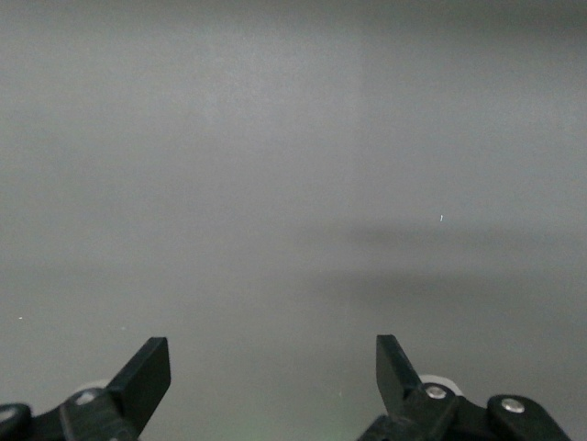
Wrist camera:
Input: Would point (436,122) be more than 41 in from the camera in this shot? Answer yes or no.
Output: No
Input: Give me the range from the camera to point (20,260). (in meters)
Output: 0.592 m
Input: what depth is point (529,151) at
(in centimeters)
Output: 49.3 cm
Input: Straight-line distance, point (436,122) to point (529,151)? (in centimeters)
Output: 13.7 cm
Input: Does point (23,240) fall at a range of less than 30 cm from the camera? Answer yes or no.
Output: No
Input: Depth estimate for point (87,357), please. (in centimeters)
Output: 62.6 cm
